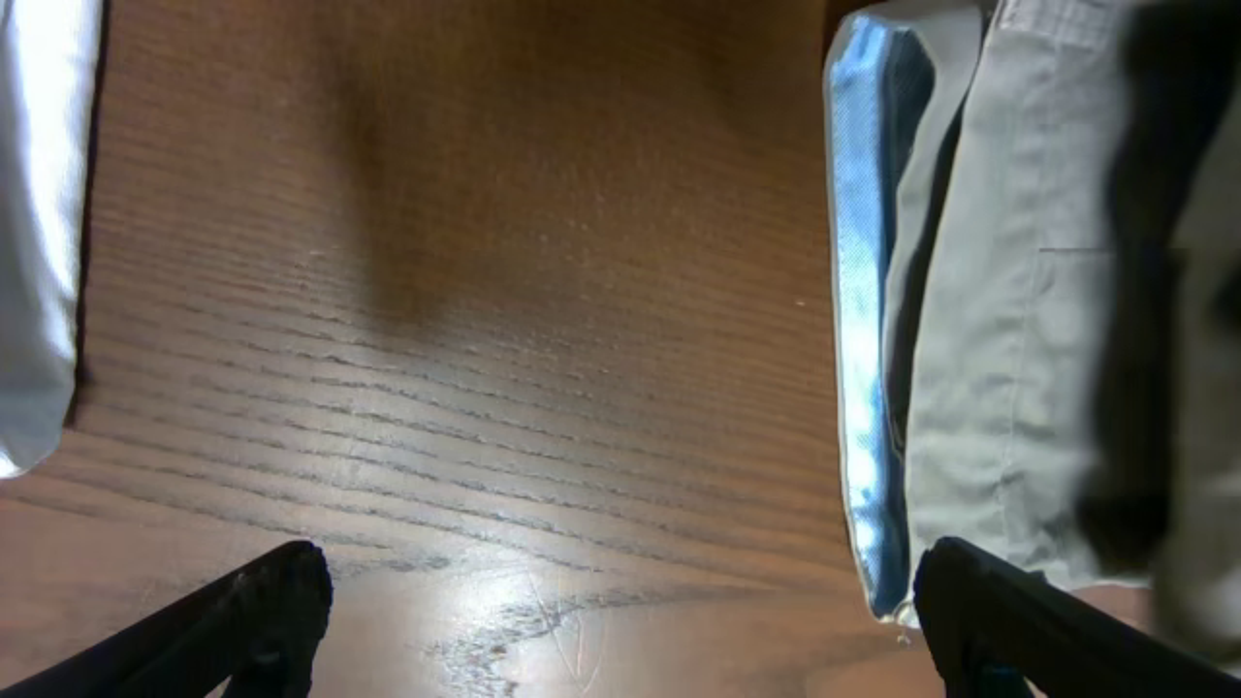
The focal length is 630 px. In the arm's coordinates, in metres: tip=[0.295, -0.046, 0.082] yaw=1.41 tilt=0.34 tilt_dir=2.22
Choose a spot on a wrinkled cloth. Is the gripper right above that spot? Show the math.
Wrinkled cloth: at (59, 103)
Where the gripper would land: (545, 398)
Gap right in the image ≈ -0.109 m
Gap up in the image ≈ 0.078 m
Image right, in the arm's axes = (cos(yaw), sin(yaw)) = (cos(1.41), sin(1.41)) = (0.160, 0.987)
Image up, in the arm's axes = (-sin(yaw), cos(yaw)) = (-0.987, 0.160)
Move = gap right × image right + gap up × image up = -0.109 × (0.160, 0.987) + 0.078 × (-0.987, 0.160) = (-0.094, -0.095) m
Target = tip + move = (0.295, -0.046) + (-0.094, -0.095) = (0.201, -0.141) m
Distance to move = √((-0.094)² + (-0.095)²) = 0.134 m
Lined up (within 0.02 m)? 0.134 ≥ 0.02, so no
